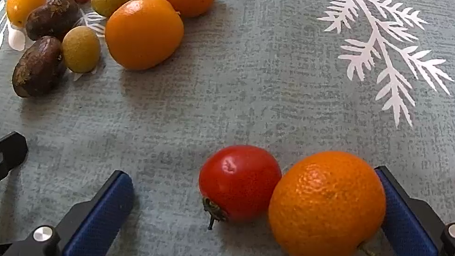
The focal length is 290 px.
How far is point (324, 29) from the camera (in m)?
0.155
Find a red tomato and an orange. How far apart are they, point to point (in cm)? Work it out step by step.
Red tomato: pixel (239, 183), depth ≈ 9.0 cm
Orange: pixel (325, 207), depth ≈ 7.4 cm
Difference in the image plane ≈ 2.4 cm
Depth difference = 9.0 - 7.4 = 1.6 cm
Straight-line distance = sqrt(difference in the image plane^2 + depth difference^2) = sqrt(2.4^2 + 1.6^2) = 2.9 cm
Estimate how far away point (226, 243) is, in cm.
9.4
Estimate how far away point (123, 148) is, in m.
0.121
